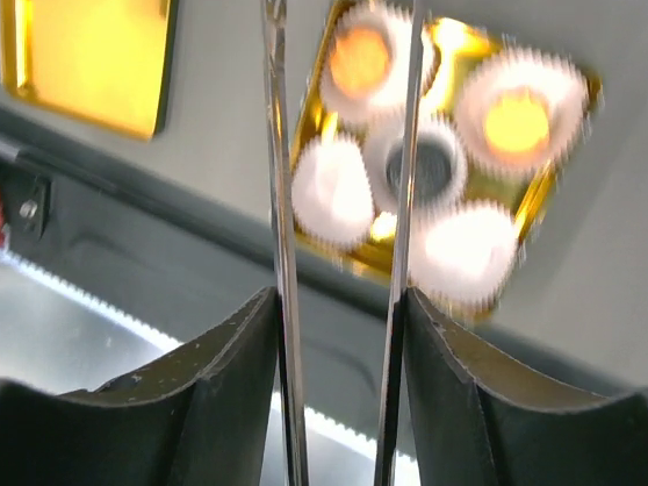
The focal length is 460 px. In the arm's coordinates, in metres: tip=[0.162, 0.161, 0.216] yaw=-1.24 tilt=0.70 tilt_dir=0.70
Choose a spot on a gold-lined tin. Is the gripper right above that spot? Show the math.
Gold-lined tin: at (463, 45)
Where the gripper would land: (420, 205)
Gap right in the picture ≈ 0.024 m
Gap up in the picture ≈ 0.105 m
Picture right, in the arm's axes = (cos(yaw), sin(yaw)) = (cos(-1.24), sin(-1.24)) = (0.325, -0.946)
Picture up, in the arm's axes = (-sin(yaw), cos(yaw)) = (0.946, 0.325)
Move = gap right · picture right + gap up · picture up = 0.024 · (0.325, -0.946) + 0.105 · (0.946, 0.325) = (0.107, 0.011) m
Target = tip + move = (0.162, 0.161) + (0.107, 0.011) = (0.269, 0.172) m
Distance to move = √(0.107² + 0.011²) = 0.108 m
Lined up (within 0.02 m)? 0.108 ≥ 0.02, so no
